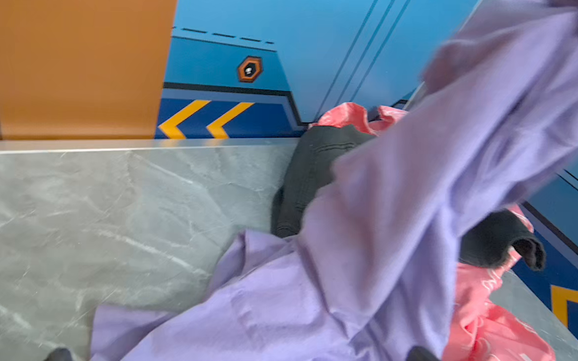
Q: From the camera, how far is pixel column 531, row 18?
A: 193 mm
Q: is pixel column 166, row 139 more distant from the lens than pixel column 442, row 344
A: Yes
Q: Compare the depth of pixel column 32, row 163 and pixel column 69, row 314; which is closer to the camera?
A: Pixel column 69, row 314
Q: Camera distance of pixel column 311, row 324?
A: 323 mm
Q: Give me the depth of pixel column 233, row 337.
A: 301 mm
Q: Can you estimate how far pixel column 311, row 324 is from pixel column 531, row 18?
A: 265 mm
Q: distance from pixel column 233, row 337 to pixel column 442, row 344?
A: 177 mm
